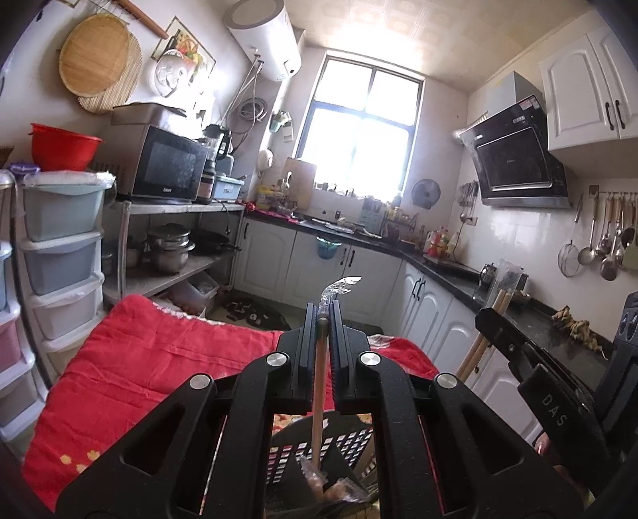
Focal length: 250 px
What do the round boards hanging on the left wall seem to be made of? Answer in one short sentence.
They seem to be made of wood.
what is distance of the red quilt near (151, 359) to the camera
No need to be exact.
I'd estimate 0.3 m.
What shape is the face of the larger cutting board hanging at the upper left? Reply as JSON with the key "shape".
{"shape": "round"}
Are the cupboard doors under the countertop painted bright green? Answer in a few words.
No, they're white.
